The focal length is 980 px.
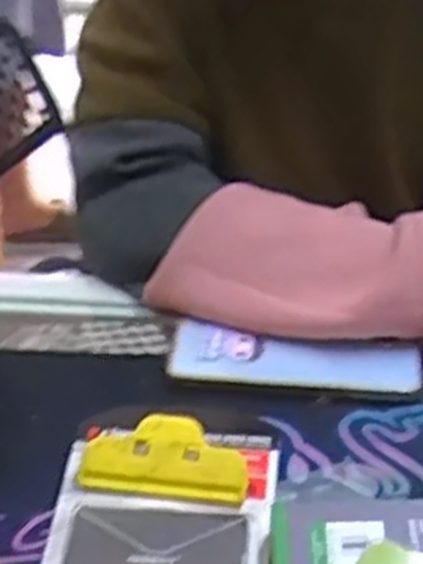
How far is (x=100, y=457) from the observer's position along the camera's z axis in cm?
59.7

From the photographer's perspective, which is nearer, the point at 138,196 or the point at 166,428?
the point at 166,428

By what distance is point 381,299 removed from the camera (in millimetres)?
669

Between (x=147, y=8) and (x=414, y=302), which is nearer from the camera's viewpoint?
(x=414, y=302)

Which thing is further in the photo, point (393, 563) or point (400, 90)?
point (400, 90)

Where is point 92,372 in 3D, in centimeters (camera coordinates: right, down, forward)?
(-8.3, 6.3, 69.7)

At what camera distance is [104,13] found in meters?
0.788

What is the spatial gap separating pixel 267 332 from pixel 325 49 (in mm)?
229

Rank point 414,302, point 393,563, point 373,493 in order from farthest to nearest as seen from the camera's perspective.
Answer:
point 414,302, point 373,493, point 393,563

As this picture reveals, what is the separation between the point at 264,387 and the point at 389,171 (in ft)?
0.792

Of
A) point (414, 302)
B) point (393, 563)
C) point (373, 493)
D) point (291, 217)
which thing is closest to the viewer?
point (393, 563)

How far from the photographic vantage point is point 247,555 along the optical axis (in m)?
0.546

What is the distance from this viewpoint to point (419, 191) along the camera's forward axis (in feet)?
2.662

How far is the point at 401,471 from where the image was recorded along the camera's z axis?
60.3 cm

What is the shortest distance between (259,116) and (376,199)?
0.118 meters

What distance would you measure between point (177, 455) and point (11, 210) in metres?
2.204

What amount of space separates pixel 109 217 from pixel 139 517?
0.872ft

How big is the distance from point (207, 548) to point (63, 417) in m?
0.156

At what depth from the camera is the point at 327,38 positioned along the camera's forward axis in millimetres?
769

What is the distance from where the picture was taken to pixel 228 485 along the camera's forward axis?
0.579 meters

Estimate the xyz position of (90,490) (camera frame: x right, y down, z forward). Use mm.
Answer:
(-73, 125, 589)

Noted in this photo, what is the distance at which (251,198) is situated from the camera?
74.9 cm

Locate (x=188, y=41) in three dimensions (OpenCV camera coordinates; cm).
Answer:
(-1.7, -18.9, 81.8)
